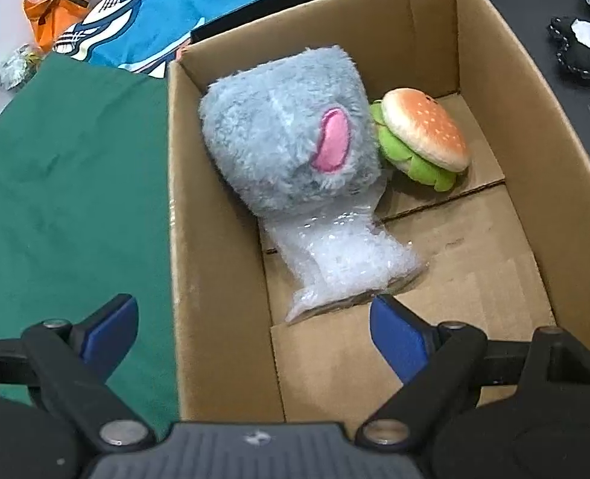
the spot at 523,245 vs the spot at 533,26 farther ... the spot at 533,26
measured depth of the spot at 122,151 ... 33.9 cm
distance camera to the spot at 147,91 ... 35.6 cm
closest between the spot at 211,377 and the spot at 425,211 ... the spot at 211,377
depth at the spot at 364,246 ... 20.2 cm
